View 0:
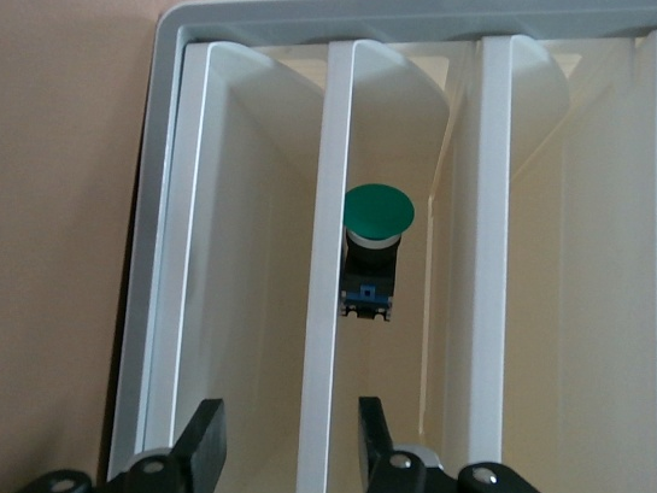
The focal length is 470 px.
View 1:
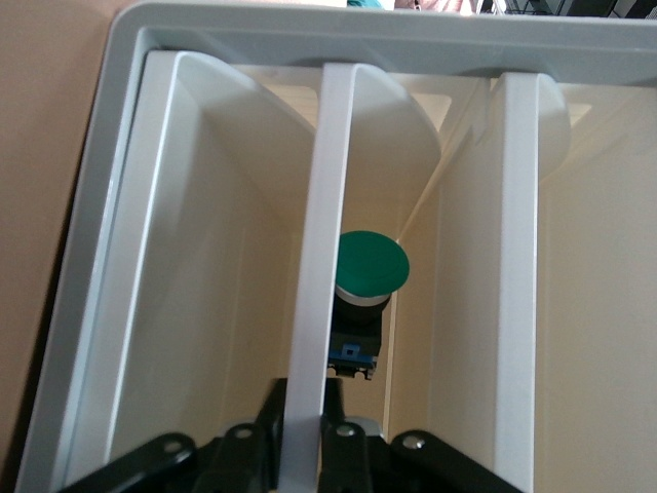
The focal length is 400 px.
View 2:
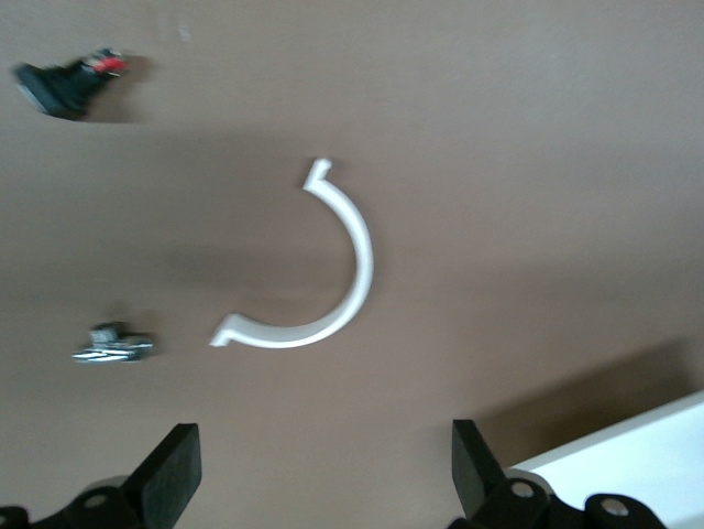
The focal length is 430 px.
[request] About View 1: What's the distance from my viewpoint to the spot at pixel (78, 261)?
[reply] 13.3 cm
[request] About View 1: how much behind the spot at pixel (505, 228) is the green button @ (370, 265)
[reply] 4.3 cm
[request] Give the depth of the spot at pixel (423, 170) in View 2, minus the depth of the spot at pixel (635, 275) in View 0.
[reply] 16.3 cm
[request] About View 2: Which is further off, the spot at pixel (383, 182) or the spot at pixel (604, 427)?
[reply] the spot at pixel (604, 427)
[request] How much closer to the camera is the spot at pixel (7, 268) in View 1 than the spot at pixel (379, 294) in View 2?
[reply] 28.1 cm
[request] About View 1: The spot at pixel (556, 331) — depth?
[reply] 21.5 cm
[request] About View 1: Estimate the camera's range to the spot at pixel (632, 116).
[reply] 16.3 cm
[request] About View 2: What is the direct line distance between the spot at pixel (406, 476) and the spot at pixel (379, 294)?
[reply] 23.1 cm
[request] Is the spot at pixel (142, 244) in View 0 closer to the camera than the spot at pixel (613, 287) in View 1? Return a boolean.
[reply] false
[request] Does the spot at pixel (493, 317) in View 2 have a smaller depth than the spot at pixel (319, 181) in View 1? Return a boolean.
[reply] false
